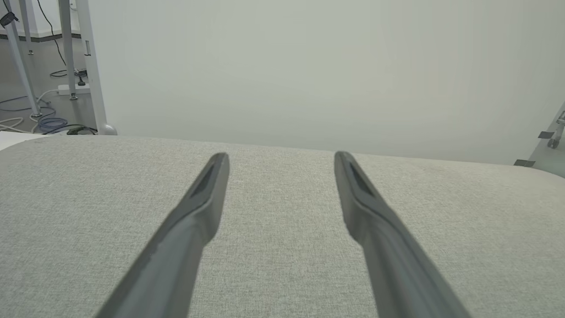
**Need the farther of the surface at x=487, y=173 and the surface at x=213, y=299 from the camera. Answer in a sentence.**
Between the surface at x=487, y=173 and the surface at x=213, y=299, the greater distance from the camera belongs to the surface at x=487, y=173.

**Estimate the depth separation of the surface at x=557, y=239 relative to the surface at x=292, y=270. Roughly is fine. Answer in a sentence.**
In this image, the surface at x=557, y=239 is behind the surface at x=292, y=270 by roughly 10 cm.

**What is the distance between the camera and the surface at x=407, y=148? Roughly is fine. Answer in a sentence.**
The picture puts the surface at x=407, y=148 at a depth of 74 cm.

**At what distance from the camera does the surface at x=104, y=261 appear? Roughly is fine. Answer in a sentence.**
In camera coordinates, the surface at x=104, y=261 has a depth of 23 cm.

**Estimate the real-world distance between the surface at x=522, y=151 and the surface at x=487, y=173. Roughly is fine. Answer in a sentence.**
Taking depth into account, the surface at x=522, y=151 and the surface at x=487, y=173 are 37 cm apart.

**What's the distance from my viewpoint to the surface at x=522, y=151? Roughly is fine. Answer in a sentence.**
Measured from the camera, the surface at x=522, y=151 is 75 cm away.

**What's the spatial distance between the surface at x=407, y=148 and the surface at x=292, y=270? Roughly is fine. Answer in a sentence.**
The Euclidean distance from the surface at x=407, y=148 to the surface at x=292, y=270 measures 60 cm.

